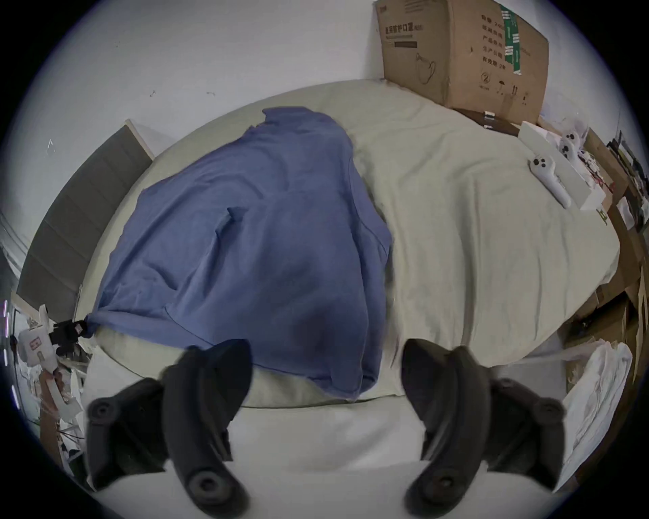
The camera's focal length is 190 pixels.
What is the distance between the spot at <385, 408> and the spot at <185, 261>, measured point to point?
Options: 27.9 centimeters | 17.3 centimeters
-> 27.9 centimeters
Can you tell if the spot at <367, 106> is closer to the camera than the spot at <185, 261>?
Options: No | Yes
-> No
Tell me the distance from the camera to the spot at <479, 346>.
Options: 11.4 centimeters | 20.9 centimeters
-> 11.4 centimeters
i need the depth for the spot at <385, 408>
Options: 11.1 centimeters | 6.8 centimeters
-> 11.1 centimeters
Going by depth from the camera, is the spot at <383, 101> the nearer one relative to the spot at <344, 413>?
Options: Yes | No
-> No
Could you work out the distance between the spot at <482, 207> and the spot at <479, 346>?
Options: 16.5 centimeters | 24.9 centimeters | 11.0 centimeters | 37.6 centimeters
-> 16.5 centimeters
How much distance separates the camera from the spot at <482, 207>?
Options: 42.8 centimeters | 11.5 centimeters | 17.9 centimeters | 27.7 centimeters
-> 17.9 centimeters
